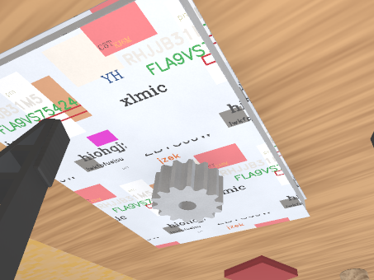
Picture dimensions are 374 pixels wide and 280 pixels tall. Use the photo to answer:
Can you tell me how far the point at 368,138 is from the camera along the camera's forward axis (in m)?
0.20

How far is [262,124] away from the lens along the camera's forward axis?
20.0 cm

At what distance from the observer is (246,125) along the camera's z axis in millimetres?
181

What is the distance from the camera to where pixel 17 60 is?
0.16 m

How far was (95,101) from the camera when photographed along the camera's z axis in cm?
17.6

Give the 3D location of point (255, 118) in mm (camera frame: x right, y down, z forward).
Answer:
(39, -12, 192)

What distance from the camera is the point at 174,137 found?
0.19 m

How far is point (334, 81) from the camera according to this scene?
172mm

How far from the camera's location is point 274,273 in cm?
36.8

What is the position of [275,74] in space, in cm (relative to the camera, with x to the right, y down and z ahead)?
(4.6, -3.4, 17.2)

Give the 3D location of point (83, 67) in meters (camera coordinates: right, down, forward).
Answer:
(-0.047, -0.033, 0.159)

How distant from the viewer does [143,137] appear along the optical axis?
0.639 ft

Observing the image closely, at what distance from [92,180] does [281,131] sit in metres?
0.13
